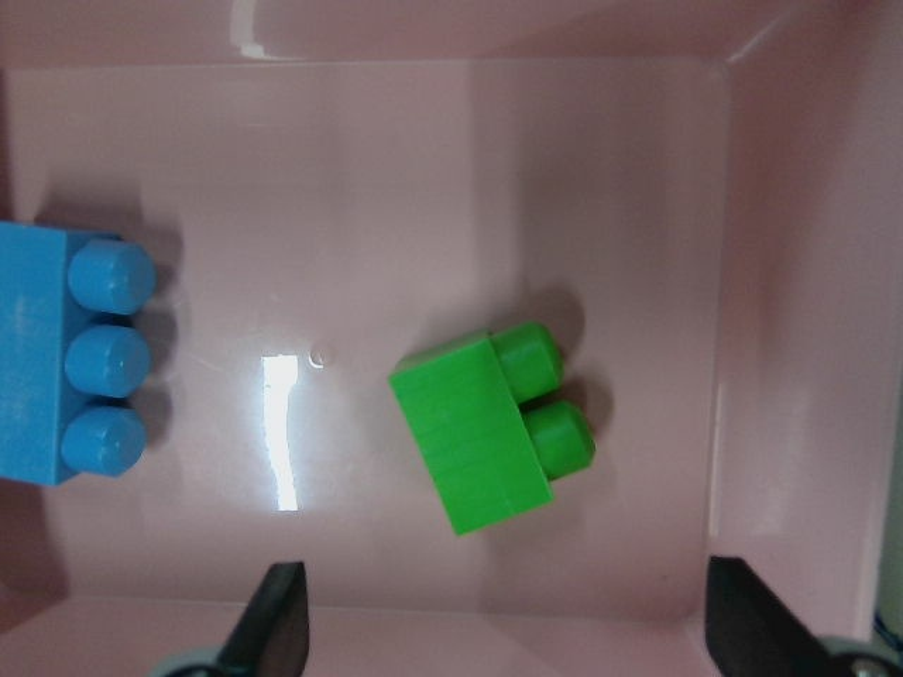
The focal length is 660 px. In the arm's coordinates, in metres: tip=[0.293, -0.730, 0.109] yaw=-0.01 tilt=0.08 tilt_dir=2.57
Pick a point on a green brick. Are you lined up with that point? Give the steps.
Green brick: pixel (486, 432)
Where the gripper would land: (502, 489)
Error right in the image ≈ -0.005 m
Error up in the image ≈ 0.020 m
Image right, in the arm's axes = (cos(yaw), sin(yaw)) = (cos(-0.01), sin(-0.01)) = (1.000, -0.010)
Image up, in the arm's axes = (-sin(yaw), cos(yaw)) = (0.010, 1.000)
Move = error right × image right + error up × image up = -0.005 × (1.000, -0.010) + 0.020 × (0.010, 1.000) = (-0.005, 0.020) m
Target = tip + move = (0.293, -0.730) + (-0.005, 0.020) = (0.288, -0.710) m
Distance to move = √((-0.005)² + 0.020²) = 0.021 m
Lined up (within 0.02 m)? 0.021 ≥ 0.02, so no
